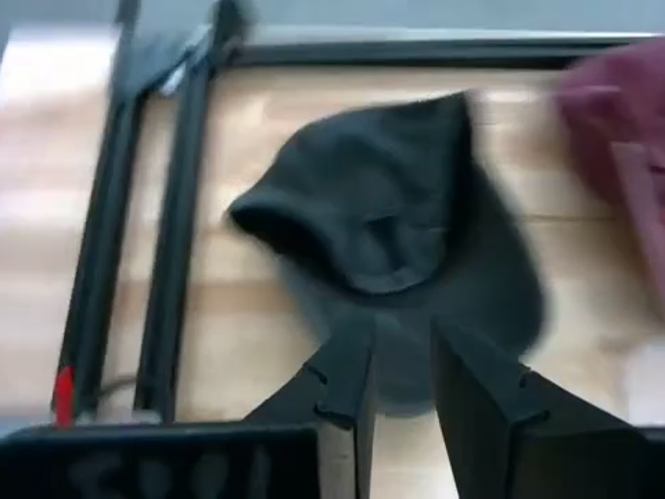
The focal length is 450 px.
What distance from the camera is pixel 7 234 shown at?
36.3 centimetres

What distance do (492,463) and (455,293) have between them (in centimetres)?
25.7

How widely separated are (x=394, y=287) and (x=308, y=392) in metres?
0.258

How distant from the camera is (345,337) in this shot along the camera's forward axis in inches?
3.49

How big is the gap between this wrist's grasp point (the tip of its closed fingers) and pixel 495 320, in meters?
0.209

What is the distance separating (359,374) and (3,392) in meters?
0.349

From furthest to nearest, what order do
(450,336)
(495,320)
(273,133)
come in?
(273,133)
(495,320)
(450,336)

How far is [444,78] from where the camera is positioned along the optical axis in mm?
392

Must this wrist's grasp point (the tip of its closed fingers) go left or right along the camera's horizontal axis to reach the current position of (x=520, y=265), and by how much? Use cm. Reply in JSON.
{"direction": "right", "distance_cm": 10.6}

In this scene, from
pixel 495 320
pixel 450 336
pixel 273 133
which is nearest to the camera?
pixel 450 336

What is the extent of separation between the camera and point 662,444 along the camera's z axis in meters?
0.034

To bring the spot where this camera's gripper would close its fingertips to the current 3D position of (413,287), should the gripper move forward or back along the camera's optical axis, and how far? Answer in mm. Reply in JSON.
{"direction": "forward", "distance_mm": 215}

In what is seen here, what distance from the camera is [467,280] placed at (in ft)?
1.025

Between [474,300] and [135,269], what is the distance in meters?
0.251

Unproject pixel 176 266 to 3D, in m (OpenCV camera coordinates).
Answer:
(-0.115, 0.013, 0.343)

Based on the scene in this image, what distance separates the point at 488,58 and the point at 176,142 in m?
0.273

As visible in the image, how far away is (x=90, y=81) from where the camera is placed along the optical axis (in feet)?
1.303

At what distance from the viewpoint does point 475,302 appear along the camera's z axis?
1.004 feet

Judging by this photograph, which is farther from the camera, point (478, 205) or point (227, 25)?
point (227, 25)

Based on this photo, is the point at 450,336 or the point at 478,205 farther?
the point at 478,205

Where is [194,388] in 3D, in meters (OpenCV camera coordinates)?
(-0.097, 0.099, 0.325)

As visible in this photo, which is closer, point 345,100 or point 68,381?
point 68,381

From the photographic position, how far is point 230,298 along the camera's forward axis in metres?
0.344

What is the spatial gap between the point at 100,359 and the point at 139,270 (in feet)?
0.221

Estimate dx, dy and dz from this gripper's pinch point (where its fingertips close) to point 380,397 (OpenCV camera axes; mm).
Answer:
(12, 74, 174)

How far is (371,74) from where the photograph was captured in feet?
1.302

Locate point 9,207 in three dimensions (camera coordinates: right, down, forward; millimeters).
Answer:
(-254, -33, 371)
